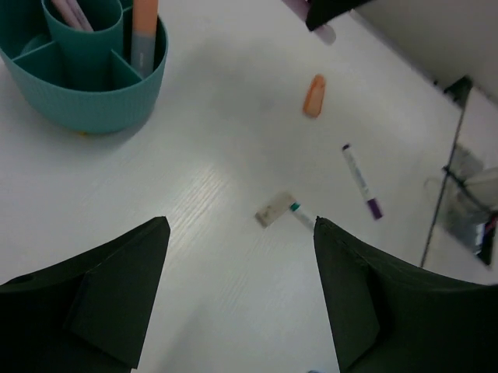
Does the left half of the photo contain more or less of the teal cup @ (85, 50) than the right half? Answer: more
In a 180-degree rotated copy of this photo, is the gripper to the left of the teal cup? Answer: yes
